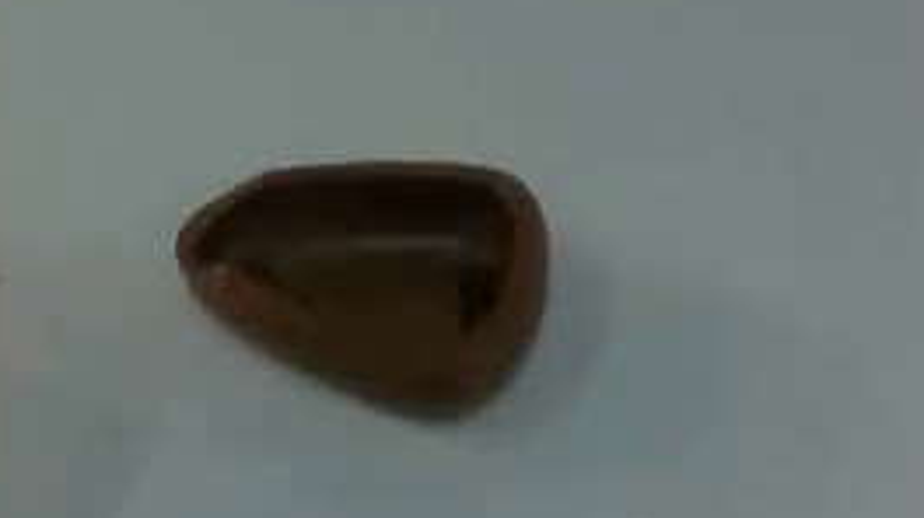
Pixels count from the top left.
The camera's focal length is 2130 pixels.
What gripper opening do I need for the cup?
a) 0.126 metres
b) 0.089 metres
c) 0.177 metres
b
